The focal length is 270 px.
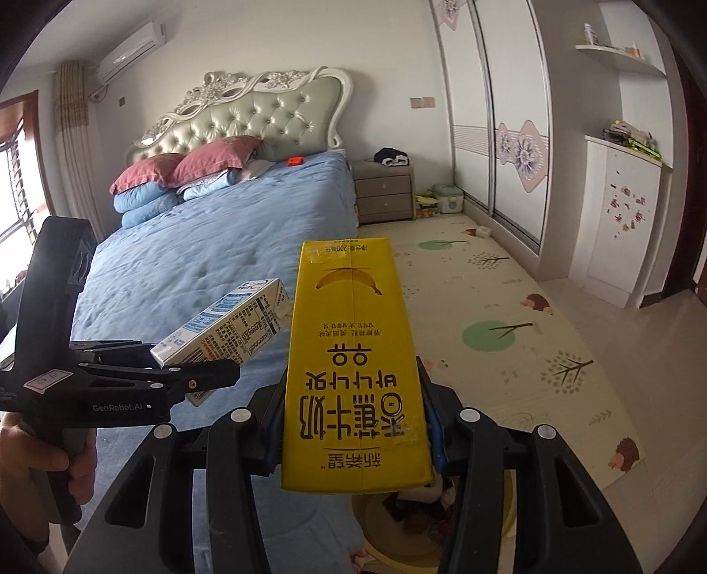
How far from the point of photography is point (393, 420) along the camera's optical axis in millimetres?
82

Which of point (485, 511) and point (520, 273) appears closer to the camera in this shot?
point (485, 511)

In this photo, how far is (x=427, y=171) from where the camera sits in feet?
6.559

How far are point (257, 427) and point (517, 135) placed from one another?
1.556 meters

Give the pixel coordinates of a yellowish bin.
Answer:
(398, 543)

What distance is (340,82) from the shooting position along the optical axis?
151.3cm

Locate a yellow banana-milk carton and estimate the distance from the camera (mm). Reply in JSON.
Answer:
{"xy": [354, 367], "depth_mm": 95}

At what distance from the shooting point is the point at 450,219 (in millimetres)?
1807

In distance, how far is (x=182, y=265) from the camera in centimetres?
51.7

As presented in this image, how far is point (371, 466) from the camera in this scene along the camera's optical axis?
0.072 metres

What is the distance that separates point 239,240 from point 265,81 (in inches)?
71.41

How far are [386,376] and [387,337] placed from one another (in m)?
0.016

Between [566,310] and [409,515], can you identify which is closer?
[409,515]

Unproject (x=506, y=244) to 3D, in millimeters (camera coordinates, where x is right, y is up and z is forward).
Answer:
(881, 297, 1352)

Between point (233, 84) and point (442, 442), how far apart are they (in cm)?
237.2

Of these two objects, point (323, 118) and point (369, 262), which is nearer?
point (369, 262)

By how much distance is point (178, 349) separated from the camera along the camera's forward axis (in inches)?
5.60

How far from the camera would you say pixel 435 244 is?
1511 millimetres

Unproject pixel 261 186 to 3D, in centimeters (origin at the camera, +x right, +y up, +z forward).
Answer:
(-42.3, 52.0, 115.0)

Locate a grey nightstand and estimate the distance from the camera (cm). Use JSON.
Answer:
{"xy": [385, 194], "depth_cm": 175.0}
